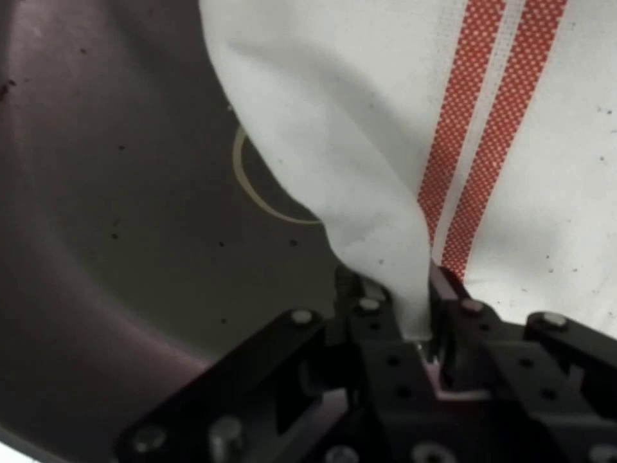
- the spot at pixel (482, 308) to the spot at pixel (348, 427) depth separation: 40 mm
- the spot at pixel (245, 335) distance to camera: 236 mm
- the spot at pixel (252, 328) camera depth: 234 mm
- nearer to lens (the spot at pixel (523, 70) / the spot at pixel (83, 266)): the spot at pixel (523, 70)
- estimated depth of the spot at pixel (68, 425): 217 mm
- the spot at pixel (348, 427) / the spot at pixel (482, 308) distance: 59 mm
